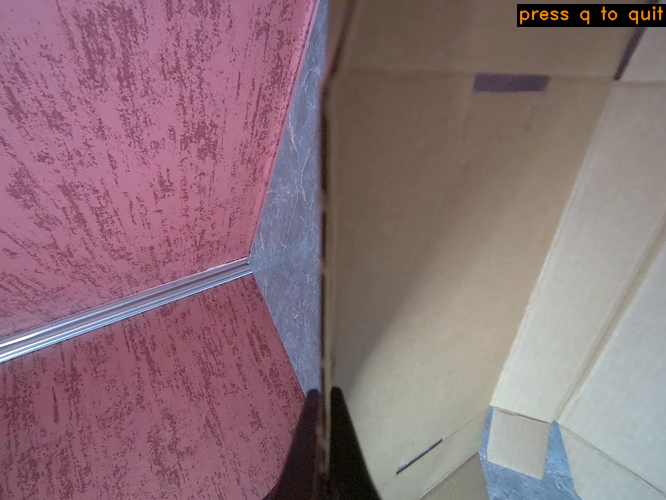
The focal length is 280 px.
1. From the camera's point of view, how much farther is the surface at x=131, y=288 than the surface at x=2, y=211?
300 mm.
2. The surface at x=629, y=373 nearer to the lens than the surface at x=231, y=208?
Yes.
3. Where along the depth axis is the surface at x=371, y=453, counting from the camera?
144 mm.
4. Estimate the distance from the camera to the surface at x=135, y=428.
563 mm.
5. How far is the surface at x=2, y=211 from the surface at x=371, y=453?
469 mm.
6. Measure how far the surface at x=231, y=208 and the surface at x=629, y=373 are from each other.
562 mm.
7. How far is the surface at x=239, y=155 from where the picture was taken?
450 mm.
